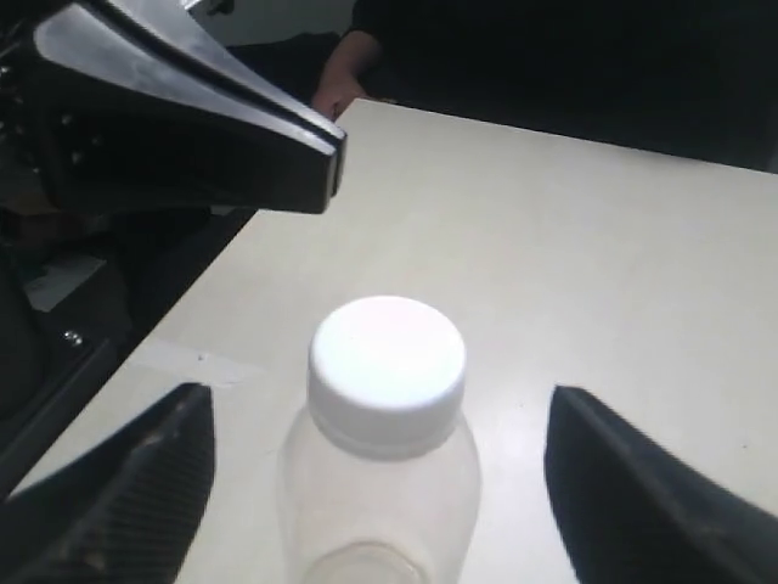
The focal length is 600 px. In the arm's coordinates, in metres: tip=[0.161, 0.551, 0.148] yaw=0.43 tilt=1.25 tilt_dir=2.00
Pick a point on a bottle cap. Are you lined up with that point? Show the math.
Bottle cap: pixel (387, 355)
Where the gripper would land if lowered vertically: (378, 551)
Gap right in the picture ≈ 0.000 m
Gap up in the picture ≈ 0.025 m
Picture right, in the arm's axes = (cos(yaw), sin(yaw)) = (cos(0.43), sin(0.43)) = (0.909, 0.417)
Picture up, in the arm's axes = (-sin(yaw), cos(yaw)) = (-0.417, 0.909)
Move = gap right × picture right + gap up × picture up = 0.000 × (0.909, 0.417) + 0.025 × (-0.417, 0.909) = (-0.010, 0.023) m
Goal = tip + move = (0.161, 0.551) + (-0.010, 0.023) = (0.151, 0.574) m
Distance to move = √((-0.010)² + 0.023²) = 0.025 m
Lined up (within 0.02 m)? 0.025 ≥ 0.02, so no
